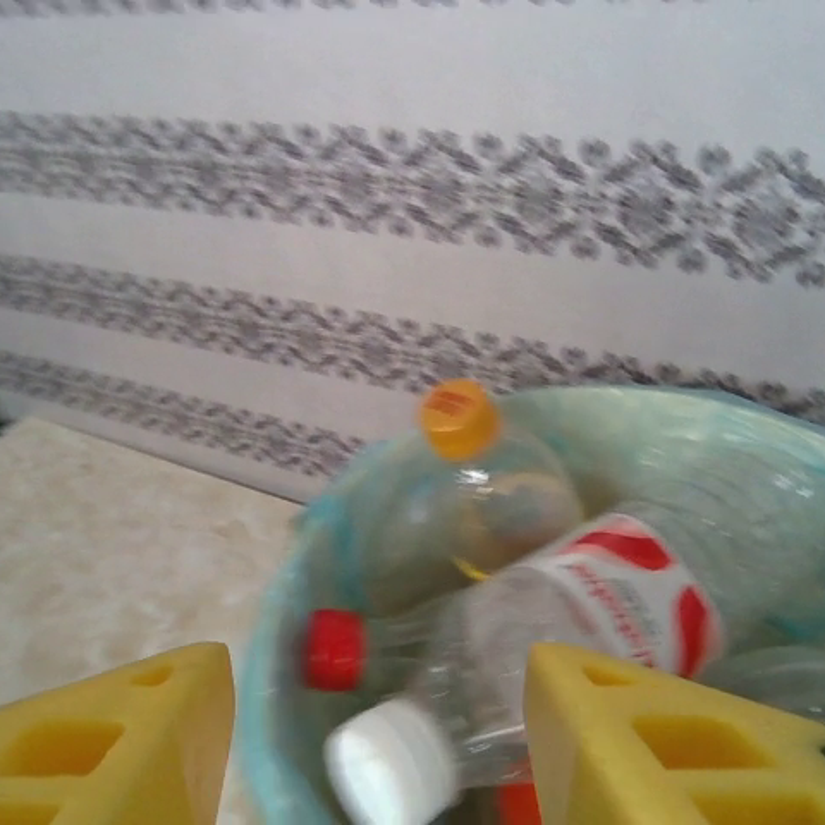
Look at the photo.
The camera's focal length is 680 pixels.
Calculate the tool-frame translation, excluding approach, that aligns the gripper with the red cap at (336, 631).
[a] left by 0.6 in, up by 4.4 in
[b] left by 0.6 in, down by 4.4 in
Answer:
b
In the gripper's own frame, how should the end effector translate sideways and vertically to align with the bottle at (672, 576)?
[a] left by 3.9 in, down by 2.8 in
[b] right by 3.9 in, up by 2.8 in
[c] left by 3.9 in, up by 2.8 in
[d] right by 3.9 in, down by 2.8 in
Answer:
d
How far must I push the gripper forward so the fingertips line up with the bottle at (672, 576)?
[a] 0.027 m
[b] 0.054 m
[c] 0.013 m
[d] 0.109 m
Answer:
d
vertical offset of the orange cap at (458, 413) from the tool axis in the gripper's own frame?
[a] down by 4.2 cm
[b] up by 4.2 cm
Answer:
a
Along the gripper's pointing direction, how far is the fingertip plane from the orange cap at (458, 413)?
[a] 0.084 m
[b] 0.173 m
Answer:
b
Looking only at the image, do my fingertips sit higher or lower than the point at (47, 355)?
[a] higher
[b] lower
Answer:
b
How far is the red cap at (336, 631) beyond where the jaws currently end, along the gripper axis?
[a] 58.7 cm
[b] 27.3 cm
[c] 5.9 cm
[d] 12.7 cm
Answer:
d
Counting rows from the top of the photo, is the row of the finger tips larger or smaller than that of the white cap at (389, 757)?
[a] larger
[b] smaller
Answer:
b
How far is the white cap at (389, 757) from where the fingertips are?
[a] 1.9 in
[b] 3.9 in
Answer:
b
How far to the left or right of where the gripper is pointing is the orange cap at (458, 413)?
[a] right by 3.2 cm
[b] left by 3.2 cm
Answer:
a
